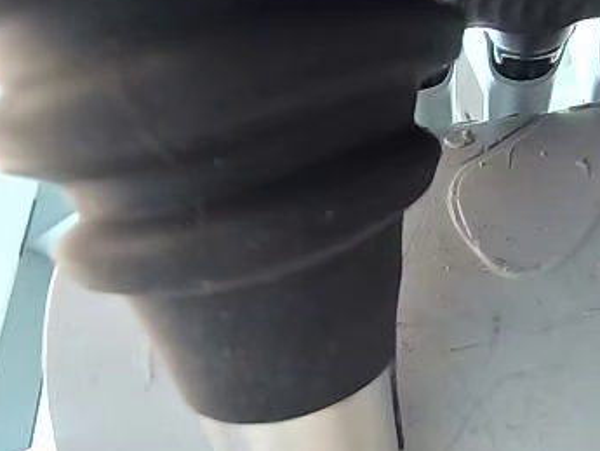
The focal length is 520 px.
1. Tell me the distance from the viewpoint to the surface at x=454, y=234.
8.4 centimetres.
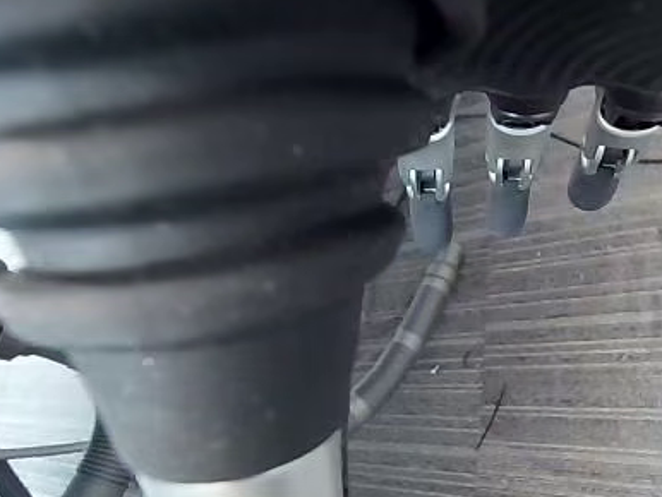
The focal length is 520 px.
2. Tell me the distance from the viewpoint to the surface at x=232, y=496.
6.5 centimetres.
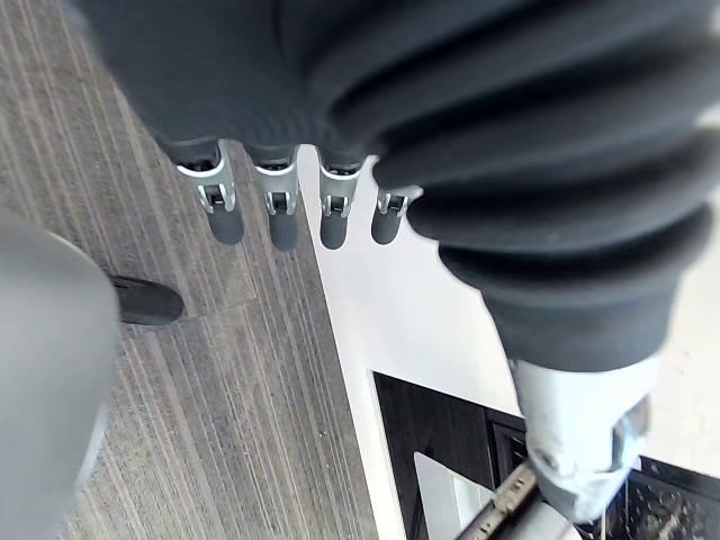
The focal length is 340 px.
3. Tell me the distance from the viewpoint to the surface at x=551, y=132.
4.5 centimetres.
